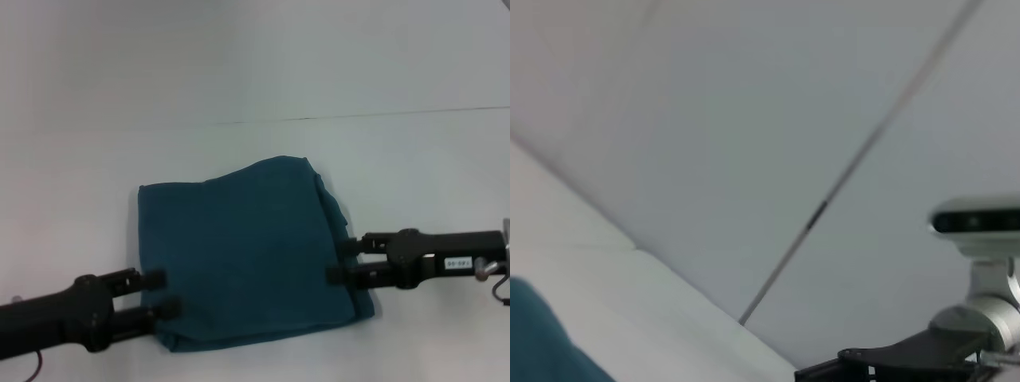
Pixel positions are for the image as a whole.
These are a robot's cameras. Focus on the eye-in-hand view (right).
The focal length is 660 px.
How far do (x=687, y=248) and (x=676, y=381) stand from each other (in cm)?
33.7

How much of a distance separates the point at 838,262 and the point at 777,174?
0.469 ft

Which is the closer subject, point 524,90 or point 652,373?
point 652,373

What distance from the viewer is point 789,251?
870 millimetres

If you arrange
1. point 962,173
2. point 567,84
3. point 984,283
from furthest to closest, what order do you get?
point 567,84, point 962,173, point 984,283

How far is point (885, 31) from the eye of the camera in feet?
2.821

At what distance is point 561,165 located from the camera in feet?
3.195

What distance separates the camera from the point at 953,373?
0.392 meters

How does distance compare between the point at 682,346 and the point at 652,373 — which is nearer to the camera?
the point at 652,373

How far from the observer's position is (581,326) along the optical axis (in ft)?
1.871

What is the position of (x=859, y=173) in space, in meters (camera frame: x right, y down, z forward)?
(0.121, -0.023, 0.854)

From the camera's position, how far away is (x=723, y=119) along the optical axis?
90.6 centimetres

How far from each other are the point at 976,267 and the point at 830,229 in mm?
353

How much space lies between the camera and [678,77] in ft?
3.049

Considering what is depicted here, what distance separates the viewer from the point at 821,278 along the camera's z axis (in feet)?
2.810

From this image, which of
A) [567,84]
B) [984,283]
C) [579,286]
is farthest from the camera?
[567,84]

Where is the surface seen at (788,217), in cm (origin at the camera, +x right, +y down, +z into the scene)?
(3.1, 3.5, 87.4)

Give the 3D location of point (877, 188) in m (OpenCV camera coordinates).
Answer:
(0.142, -0.003, 0.847)

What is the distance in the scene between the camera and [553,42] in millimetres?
986

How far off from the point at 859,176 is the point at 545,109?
1.580 ft

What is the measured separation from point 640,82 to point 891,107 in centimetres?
35.2

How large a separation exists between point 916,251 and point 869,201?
85 mm

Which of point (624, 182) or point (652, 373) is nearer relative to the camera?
point (652, 373)
